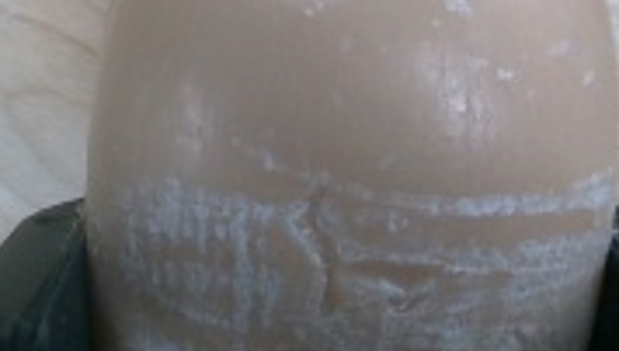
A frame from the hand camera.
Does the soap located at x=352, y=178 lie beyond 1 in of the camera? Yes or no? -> yes
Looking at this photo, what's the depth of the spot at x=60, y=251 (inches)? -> 3.1
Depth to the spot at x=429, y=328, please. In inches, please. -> 2.8
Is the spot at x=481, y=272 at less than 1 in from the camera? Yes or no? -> no
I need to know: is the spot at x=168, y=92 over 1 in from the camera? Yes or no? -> yes
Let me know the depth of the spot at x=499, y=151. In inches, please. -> 2.7
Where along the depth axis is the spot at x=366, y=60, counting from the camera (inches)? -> 2.6
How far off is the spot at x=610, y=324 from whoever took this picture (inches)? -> 3.3
